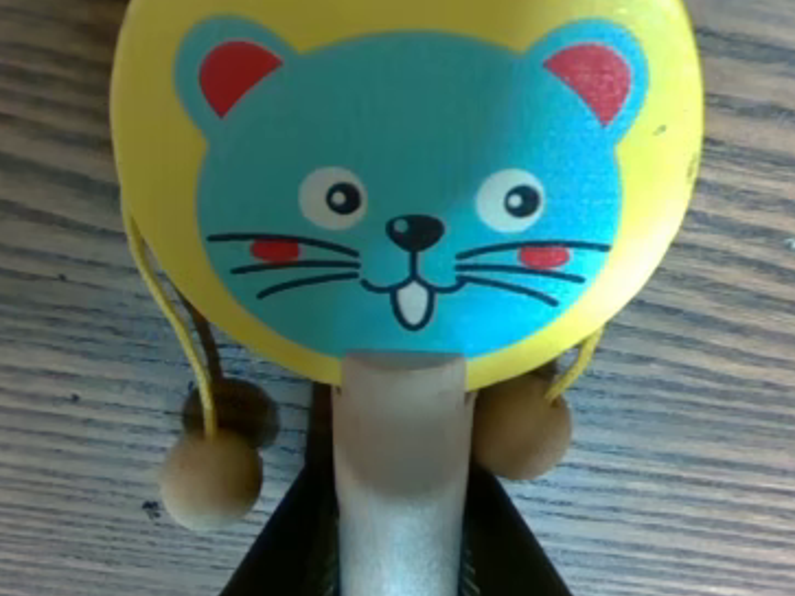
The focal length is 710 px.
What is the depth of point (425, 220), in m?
0.061
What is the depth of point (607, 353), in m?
0.083
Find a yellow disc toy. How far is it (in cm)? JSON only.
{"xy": [406, 93], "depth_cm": 5.6}
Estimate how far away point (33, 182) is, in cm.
7.3
